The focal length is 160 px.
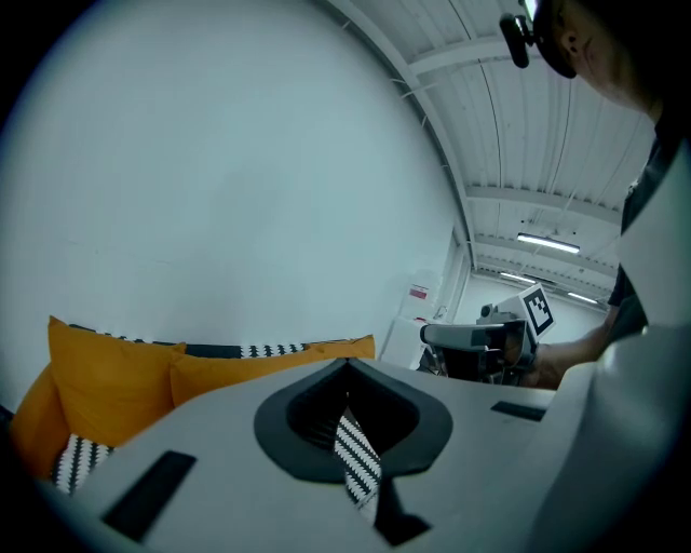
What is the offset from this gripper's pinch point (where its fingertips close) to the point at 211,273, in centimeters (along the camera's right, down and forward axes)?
(-48.1, -6.5, 38.9)

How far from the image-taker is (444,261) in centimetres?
220.2

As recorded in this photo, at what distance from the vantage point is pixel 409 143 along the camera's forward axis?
3.621 feet

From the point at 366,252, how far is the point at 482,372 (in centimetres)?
89.5

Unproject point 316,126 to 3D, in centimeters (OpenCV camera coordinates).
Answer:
(-12.0, -71.8, 61.3)

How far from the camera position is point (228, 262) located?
533mm

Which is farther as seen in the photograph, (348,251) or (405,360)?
(405,360)

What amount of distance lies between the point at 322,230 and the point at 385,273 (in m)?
0.64

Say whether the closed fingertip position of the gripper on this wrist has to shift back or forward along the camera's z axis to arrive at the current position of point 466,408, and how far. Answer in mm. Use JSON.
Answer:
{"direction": "back", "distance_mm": 67}

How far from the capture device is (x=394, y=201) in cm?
110.2

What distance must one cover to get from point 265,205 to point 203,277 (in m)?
0.35

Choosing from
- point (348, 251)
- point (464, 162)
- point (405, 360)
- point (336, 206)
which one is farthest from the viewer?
point (464, 162)

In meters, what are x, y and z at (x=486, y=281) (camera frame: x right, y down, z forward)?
(4.797, 0.144, 4.396)

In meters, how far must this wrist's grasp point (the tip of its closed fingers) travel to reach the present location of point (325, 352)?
0.66

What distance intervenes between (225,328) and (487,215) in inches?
153.05

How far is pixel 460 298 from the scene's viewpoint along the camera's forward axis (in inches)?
172.73

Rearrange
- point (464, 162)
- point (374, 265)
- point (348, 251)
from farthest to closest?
point (464, 162) > point (374, 265) > point (348, 251)

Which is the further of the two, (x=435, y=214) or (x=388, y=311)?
(x=435, y=214)

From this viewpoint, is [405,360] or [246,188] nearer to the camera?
[246,188]

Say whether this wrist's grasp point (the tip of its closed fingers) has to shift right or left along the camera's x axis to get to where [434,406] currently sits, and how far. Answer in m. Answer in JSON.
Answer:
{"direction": "right", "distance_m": 0.028}

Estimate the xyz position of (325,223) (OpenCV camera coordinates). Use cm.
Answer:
(-8.1, -26.5, 77.4)

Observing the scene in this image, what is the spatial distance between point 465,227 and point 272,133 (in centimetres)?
388.8

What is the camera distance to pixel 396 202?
112.6 cm

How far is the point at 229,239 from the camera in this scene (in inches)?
20.44

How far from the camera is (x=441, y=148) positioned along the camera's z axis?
56.36 inches

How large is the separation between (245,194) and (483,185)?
2.92 metres

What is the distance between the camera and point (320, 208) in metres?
0.74
